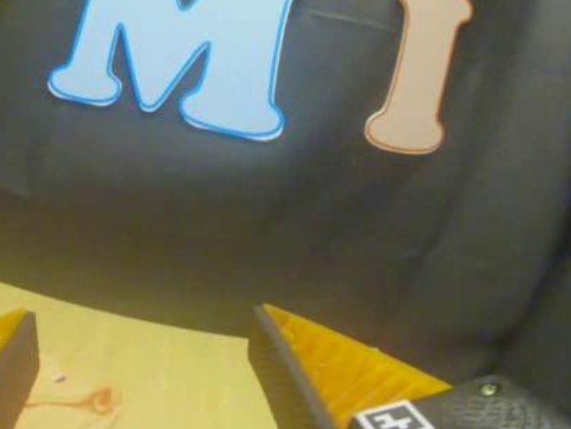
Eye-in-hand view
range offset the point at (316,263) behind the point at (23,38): 17.4 centimetres
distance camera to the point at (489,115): 66.7 centimetres
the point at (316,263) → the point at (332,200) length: 11.1 centimetres
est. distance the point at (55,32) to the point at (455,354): 90.1 centimetres
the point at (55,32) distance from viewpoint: 51.9 centimetres
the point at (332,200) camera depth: 65.8 centimetres
